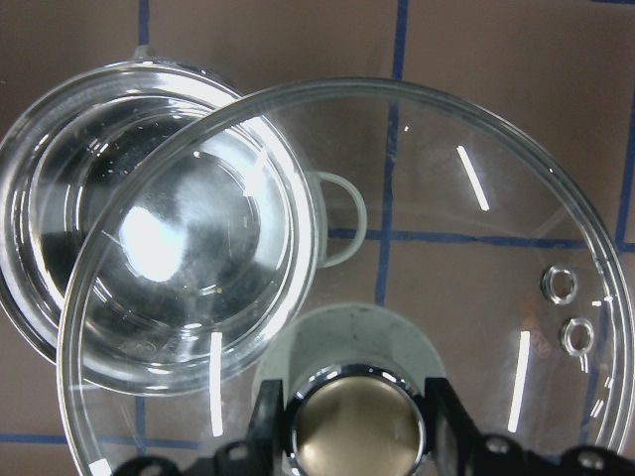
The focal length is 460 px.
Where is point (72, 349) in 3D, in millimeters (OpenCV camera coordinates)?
(-102, 46, 190)

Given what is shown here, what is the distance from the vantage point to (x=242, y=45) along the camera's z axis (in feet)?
1.425

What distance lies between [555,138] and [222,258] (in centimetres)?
33.6

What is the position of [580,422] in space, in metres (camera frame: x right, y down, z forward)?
(0.273, 0.193, 0.480)

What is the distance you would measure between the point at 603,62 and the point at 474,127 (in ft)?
1.141

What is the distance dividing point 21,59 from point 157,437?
370mm

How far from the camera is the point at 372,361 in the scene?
0.143 meters

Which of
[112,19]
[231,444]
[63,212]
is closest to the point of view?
[231,444]

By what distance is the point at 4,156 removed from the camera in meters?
0.318

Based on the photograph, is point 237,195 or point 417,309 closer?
point 237,195

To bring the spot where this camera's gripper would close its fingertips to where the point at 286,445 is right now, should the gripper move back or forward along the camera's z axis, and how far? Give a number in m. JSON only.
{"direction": "back", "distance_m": 0.023}

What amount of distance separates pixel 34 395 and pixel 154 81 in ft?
1.208

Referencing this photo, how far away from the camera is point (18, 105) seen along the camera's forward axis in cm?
44.1

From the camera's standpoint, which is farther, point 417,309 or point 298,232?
point 417,309

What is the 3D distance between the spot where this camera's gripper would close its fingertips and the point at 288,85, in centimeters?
12.5

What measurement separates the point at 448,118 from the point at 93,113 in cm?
26.3

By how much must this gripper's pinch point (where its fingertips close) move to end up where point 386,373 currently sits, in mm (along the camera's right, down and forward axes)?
(8, -17, -21)

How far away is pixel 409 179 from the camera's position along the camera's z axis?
42.5cm

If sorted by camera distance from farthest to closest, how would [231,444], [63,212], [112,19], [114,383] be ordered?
[112,19] > [63,212] > [114,383] > [231,444]

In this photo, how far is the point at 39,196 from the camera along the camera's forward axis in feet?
1.147

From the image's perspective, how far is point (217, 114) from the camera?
0.187 metres

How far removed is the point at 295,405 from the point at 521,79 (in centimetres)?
41.5

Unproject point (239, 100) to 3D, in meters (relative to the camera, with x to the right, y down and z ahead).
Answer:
(-0.033, -0.056, 0.188)

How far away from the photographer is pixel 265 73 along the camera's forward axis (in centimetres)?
43.8

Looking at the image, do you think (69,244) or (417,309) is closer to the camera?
(69,244)

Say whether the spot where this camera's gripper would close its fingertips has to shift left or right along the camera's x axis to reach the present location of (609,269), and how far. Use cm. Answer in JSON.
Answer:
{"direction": "right", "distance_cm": 10.7}

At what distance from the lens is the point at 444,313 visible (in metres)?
0.470
